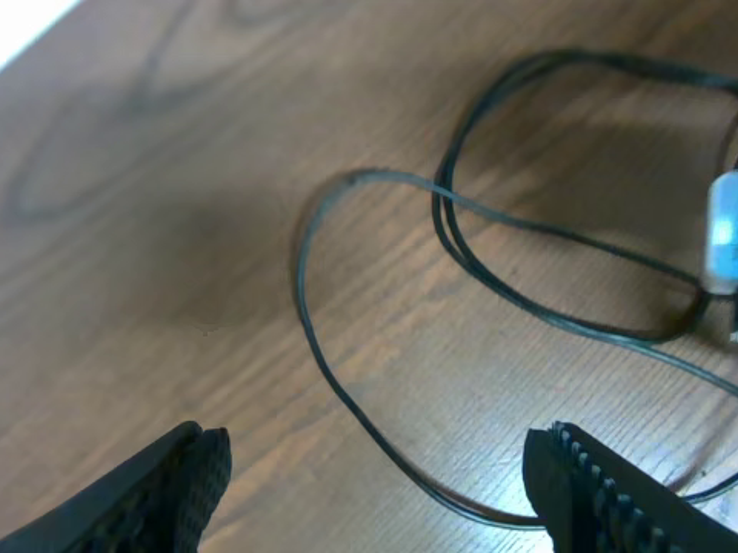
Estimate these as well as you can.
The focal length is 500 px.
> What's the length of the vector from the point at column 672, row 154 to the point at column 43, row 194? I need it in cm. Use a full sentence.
The point at column 672, row 154 and the point at column 43, row 194 sit about 41.2cm from each other.
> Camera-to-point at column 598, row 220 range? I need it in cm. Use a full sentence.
The photo places the point at column 598, row 220 at a depth of 30.4cm.
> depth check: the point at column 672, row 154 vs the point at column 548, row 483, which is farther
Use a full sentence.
Comparing the point at column 672, row 154 with the point at column 548, row 483, the object at greater depth is the point at column 672, row 154.
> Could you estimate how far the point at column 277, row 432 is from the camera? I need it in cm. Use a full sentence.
The photo places the point at column 277, row 432 at a depth of 29.4cm.
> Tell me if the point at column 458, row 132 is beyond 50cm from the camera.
No.
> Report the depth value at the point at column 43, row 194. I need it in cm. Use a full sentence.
From where the picture was taken, the point at column 43, row 194 is about 33.9cm away.
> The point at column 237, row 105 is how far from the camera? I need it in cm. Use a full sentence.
Along the camera's viewing axis, the point at column 237, row 105 is 34.0cm out.
